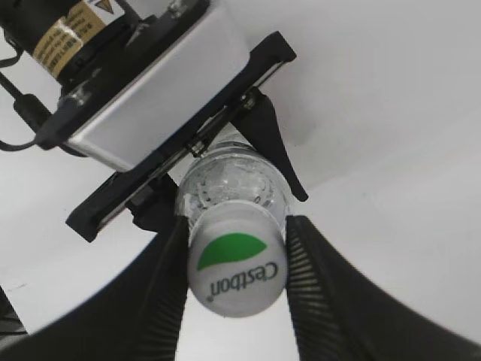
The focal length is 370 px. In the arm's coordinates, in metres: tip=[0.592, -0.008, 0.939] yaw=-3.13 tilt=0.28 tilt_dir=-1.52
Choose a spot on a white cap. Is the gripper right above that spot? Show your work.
White cap: at (237, 259)
Spot straight below the gripper: (238, 244)
Error right in the picture ~ -0.001 m
Error up in the picture ~ 0.002 m
Picture right, in the arm's axes = (cos(yaw), sin(yaw)) = (cos(-3.13), sin(-3.13)) = (-1.000, -0.012)
Picture up, in the arm's axes = (-sin(yaw), cos(yaw)) = (0.012, -1.000)
Move = error right * picture right + error up * picture up = -0.001 * (-1.000, -0.012) + 0.002 * (0.012, -1.000) = (0.001, -0.002) m
Goal = tip + move = (0.592, -0.008) + (0.001, -0.002) = (0.593, -0.010) m
Length of the move = sqrt(0.001**2 + (-0.002)**2) = 0.002 m
Lined up (within 0.02 m)? 0.002 < 0.02, so yes
